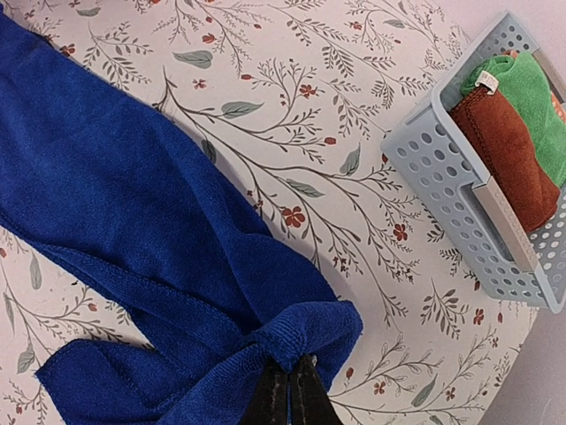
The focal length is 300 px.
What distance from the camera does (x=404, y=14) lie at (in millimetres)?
295

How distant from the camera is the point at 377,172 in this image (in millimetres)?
236

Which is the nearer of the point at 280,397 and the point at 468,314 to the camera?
the point at 280,397

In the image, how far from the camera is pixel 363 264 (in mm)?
218

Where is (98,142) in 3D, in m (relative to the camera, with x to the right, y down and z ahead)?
(-0.132, -0.049, 0.183)

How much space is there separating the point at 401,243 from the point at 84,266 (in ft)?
0.76

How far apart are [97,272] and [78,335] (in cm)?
5.2

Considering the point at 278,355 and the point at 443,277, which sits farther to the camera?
the point at 443,277

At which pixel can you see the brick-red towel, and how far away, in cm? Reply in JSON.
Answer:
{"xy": [505, 159], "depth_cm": 21.8}

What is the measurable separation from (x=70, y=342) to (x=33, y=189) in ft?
0.36

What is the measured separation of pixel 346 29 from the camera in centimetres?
26.2

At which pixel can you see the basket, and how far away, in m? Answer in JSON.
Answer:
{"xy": [442, 177], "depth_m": 0.197}

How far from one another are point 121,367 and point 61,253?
0.08 meters

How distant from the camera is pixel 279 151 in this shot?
0.22m

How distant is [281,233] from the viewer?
0.679 feet

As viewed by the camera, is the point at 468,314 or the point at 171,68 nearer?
the point at 171,68

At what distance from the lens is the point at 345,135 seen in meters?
0.23

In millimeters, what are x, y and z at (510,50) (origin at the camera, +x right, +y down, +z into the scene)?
(279, -197, 262)

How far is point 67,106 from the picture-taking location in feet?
0.59
